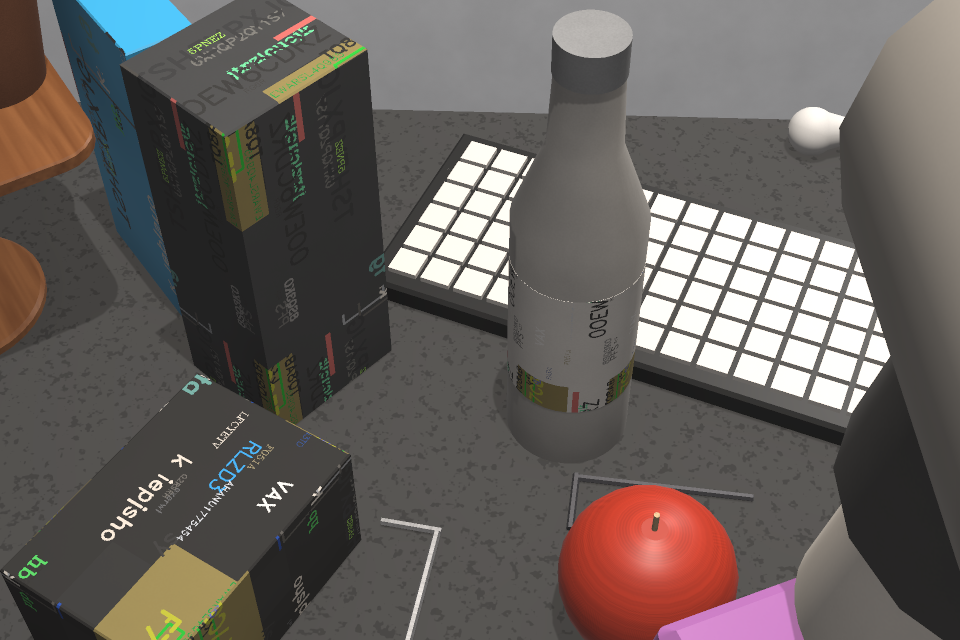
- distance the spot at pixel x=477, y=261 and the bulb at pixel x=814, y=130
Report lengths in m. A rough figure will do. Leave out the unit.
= 0.22
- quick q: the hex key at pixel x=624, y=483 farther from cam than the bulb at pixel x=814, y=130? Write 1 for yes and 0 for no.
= 0
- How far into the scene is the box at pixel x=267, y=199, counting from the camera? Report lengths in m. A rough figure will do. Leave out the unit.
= 0.57
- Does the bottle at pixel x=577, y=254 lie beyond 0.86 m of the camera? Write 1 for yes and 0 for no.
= 0
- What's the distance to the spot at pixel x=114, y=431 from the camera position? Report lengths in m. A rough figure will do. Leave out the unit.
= 0.68
